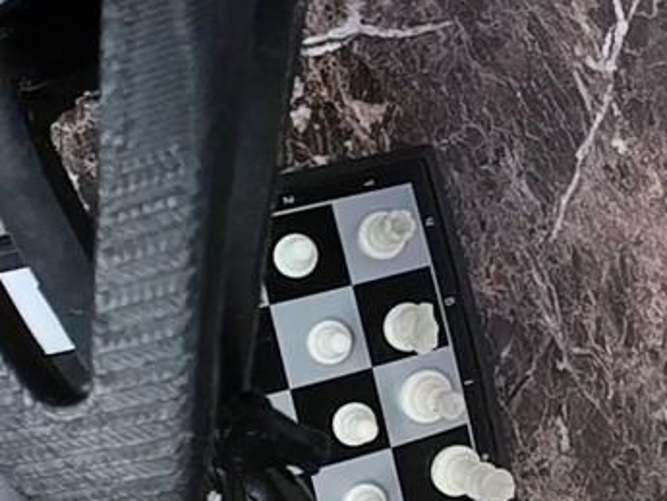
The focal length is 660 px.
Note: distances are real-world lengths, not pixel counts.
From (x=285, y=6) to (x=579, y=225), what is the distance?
228mm

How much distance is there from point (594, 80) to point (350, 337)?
176 mm

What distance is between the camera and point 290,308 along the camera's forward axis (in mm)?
241

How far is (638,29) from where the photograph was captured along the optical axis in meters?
0.31

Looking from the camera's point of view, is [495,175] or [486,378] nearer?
[486,378]

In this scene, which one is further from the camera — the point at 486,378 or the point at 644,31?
the point at 644,31

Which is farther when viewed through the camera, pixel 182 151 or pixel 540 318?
pixel 540 318

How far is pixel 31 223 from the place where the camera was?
93 mm

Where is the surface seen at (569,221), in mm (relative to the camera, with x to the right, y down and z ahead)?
(106, -12, 287)

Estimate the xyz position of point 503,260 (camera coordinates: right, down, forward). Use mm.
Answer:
(73, 4, 278)

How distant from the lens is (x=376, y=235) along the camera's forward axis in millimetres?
237

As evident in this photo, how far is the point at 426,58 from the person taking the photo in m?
0.28

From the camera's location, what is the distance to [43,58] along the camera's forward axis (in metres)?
0.09

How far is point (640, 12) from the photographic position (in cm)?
31.1

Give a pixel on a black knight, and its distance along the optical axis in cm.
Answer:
(285, 494), 8.3 cm

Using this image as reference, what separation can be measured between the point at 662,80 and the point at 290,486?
0.31 m

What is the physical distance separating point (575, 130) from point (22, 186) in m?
0.26

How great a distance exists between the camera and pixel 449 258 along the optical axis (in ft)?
0.84
